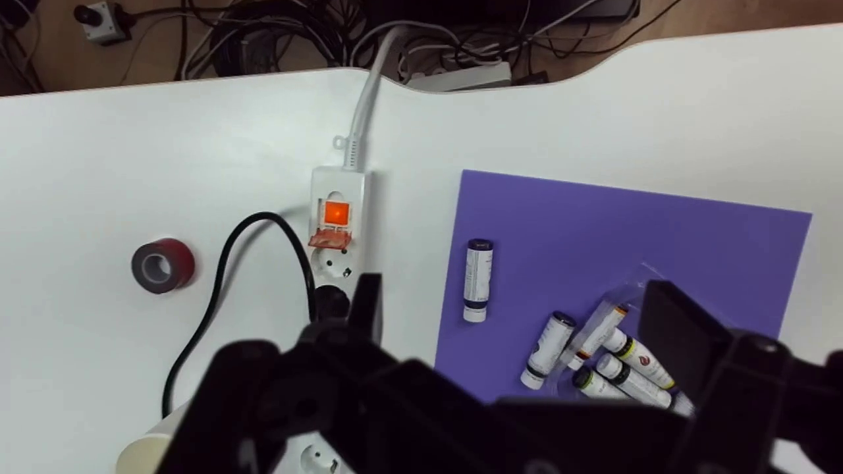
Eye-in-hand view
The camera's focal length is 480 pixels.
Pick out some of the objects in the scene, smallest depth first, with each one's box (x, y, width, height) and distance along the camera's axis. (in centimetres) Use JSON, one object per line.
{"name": "white power adapter", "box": [308, 167, 60, 133], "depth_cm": 44.1}
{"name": "white marker tube", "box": [560, 300, 68, 70], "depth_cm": 44.9}
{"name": "white marker tube", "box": [463, 239, 30, 84], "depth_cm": 44.9}
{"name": "clear plastic bag", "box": [543, 263, 122, 137], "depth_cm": 45.0}
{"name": "white marker tube", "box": [520, 311, 56, 79], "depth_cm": 45.7}
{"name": "white marker tube", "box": [597, 354, 75, 54], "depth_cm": 46.2}
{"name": "purple sheet", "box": [435, 171, 376, 231], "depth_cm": 46.4}
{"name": "white marker tube", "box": [572, 367, 58, 33], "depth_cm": 46.6}
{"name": "red tape roll", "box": [131, 238, 64, 56], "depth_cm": 48.3}
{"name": "black power cable", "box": [161, 212, 155, 205], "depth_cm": 49.3}
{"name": "white power strip", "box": [406, 62, 106, 30], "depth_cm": 103.9}
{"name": "black cable bundle", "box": [210, 0, 152, 76], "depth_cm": 109.9}

